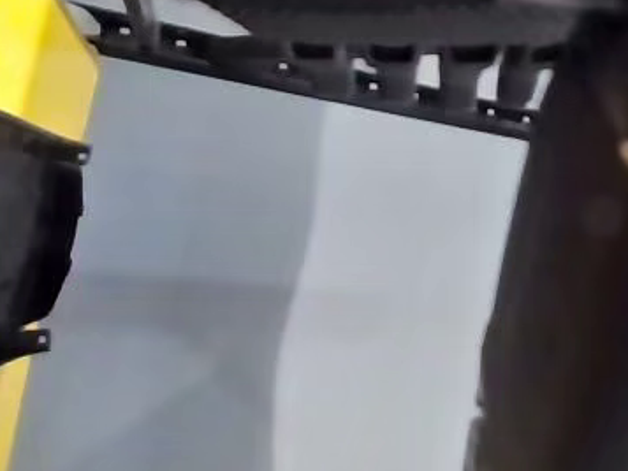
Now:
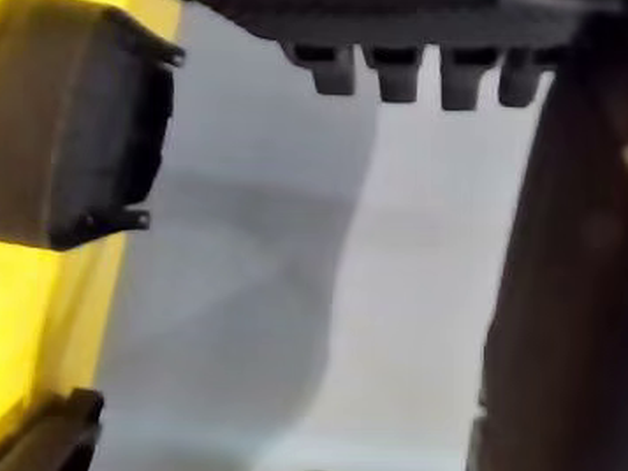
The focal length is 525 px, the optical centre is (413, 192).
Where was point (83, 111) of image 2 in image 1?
out of view
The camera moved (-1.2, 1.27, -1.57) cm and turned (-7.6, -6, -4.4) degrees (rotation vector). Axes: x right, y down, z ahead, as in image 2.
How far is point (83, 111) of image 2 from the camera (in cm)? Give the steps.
Match in image 1: out of view, so can't triangulate
Depth by eye ≈ 25.7 cm
